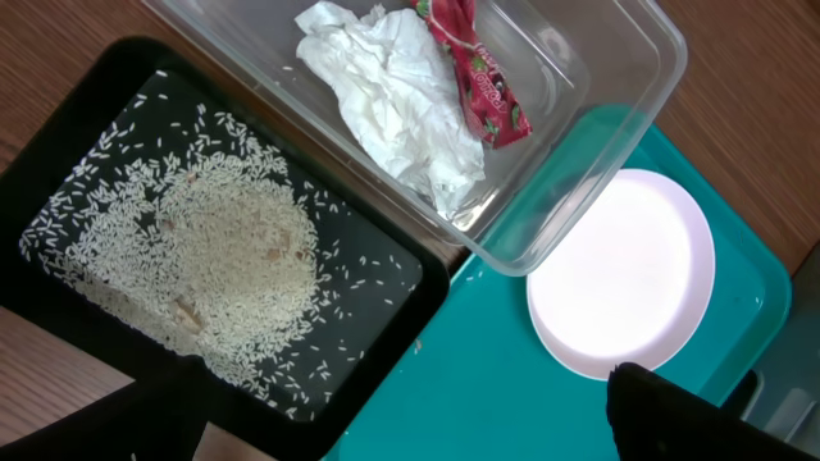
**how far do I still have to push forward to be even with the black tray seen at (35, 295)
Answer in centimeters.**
16.5 cm

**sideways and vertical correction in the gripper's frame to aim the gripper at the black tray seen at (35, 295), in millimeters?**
left by 260 mm, down by 93 mm

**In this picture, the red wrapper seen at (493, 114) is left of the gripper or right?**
right

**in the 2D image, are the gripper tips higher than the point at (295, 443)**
yes

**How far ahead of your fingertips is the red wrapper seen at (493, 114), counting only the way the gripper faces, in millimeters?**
224 mm

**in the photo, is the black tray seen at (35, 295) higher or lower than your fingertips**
higher

